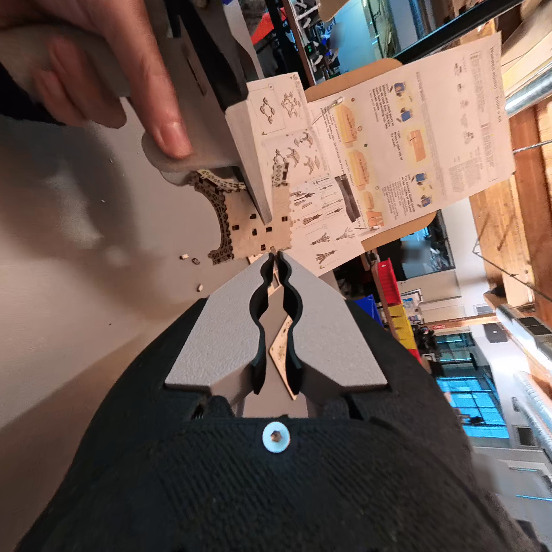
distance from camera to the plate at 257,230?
Its depth is about 16.1 cm.

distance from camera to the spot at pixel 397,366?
Its depth is about 6.8 cm.

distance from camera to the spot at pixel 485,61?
Its depth is about 47.7 cm.

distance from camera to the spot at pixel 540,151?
Its depth is about 384.3 cm.

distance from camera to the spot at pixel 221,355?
Its depth is about 7.2 cm.

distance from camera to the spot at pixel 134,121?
Its depth is about 22.2 cm.

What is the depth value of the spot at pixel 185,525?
The depth is 3.9 cm.

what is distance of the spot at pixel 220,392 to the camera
Roughly 6.4 cm.

